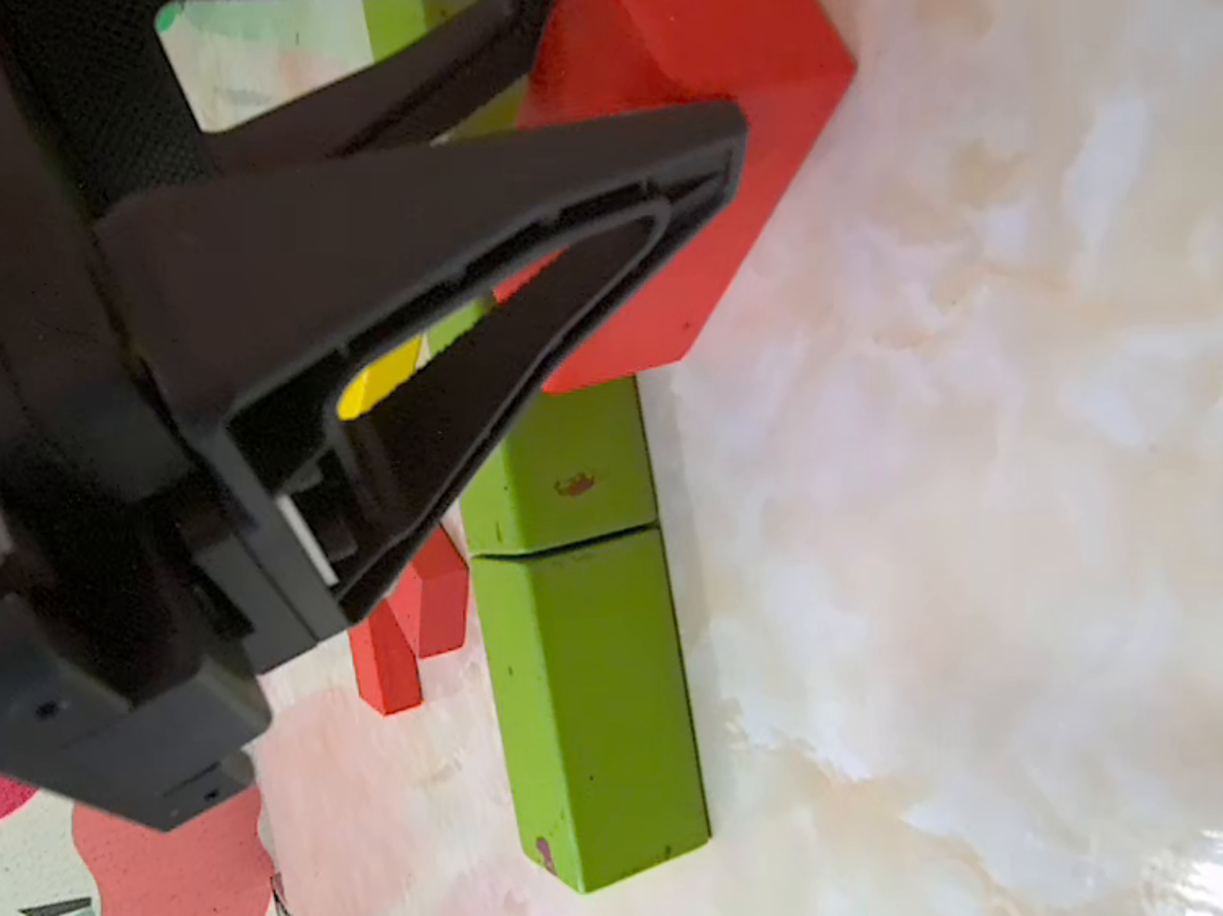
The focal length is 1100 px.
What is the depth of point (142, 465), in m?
0.098
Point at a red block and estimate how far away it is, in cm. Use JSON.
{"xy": [692, 17], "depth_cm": 13.6}
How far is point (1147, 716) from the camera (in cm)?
12.6
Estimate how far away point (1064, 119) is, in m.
0.120
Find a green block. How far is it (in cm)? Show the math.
Position in the image: (573, 608)
Edges: (565, 550), (623, 876)
Span in the image = √((623 − 565)² + (876 − 550)²) = 331 px
True span ≈ 5.9 cm
Depth = focal length × true span / span in the image = 1100 × 5.9 / 331 = 19.6 cm
